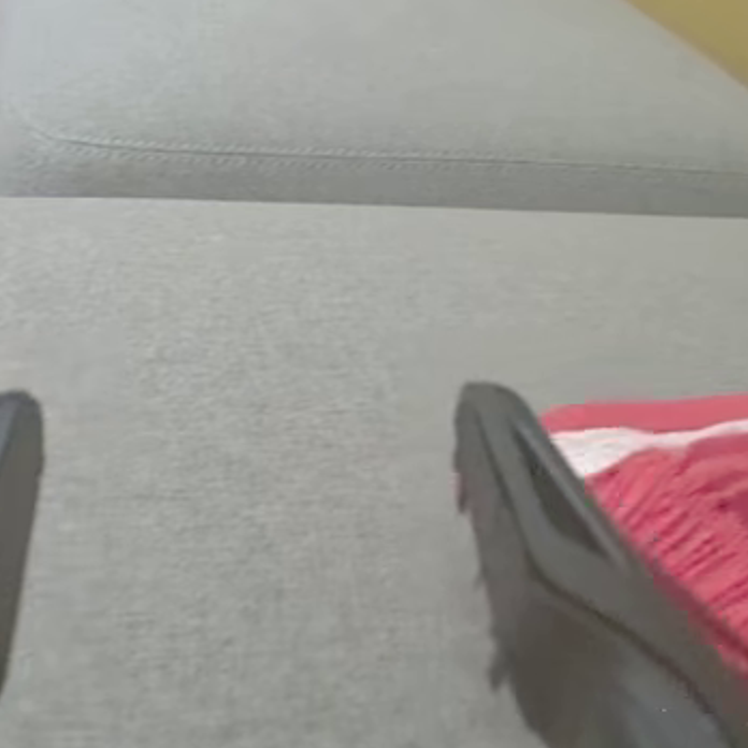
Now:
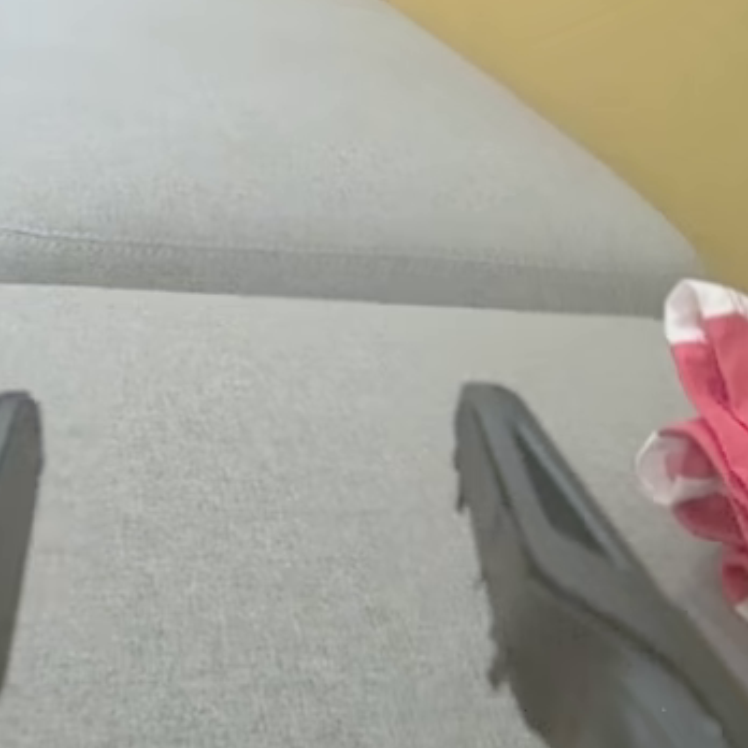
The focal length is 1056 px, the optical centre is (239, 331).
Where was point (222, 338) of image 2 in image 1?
[315, 250]
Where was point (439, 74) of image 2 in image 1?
out of view
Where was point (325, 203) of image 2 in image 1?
[409, 102]
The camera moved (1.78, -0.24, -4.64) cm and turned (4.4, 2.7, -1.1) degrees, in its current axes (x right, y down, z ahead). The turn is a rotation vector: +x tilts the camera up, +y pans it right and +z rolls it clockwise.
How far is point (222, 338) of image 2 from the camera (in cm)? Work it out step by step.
In image 1: (315, 250)
Lens distortion: small
Corrected for the turn = (315, 250) rotated by (-4.4, -2.7, 1.1) degrees = (266, 332)
Shift in x = 266 - 222 = 44 px
Pixels from centre = 266 - 239 = 27 px
Depth = (focal length · move right - pixels from centre · move ahead) / shift = (1056 · 1.78 - 27 · (-4.64)) / 44 = (1879.68 - (-125.28)) / 44 = 2004.96 / 44 = 45.6 cm
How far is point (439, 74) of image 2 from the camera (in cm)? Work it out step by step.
In image 1: out of view, so can't triangulate
Estimated depth ≈ 103.3 cm
